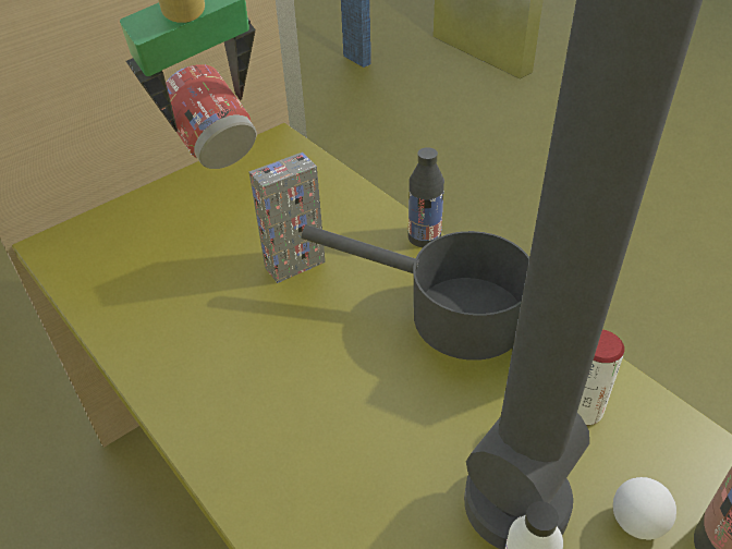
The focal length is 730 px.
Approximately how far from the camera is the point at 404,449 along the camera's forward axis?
928 mm

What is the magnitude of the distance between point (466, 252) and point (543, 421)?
0.452 meters

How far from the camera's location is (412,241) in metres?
1.206

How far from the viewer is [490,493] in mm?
789

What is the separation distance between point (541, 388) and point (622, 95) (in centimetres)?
29.7

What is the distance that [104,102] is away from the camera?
3.964ft

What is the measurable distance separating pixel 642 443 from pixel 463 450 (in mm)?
225

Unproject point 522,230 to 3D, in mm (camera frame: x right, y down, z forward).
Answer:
(458, -129, 2150)

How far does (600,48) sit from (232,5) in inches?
14.94

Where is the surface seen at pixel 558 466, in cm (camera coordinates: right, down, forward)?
(19.6, 19.6, 74.8)

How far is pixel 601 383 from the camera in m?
0.883

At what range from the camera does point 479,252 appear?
1.104 meters

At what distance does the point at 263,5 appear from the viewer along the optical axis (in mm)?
1309

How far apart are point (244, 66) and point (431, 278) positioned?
1.532 ft

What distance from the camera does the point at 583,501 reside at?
87.1 centimetres

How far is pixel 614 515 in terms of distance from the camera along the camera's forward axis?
0.832 metres

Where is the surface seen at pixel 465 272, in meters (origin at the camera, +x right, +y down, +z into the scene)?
(0.154, -0.003, 1.136)
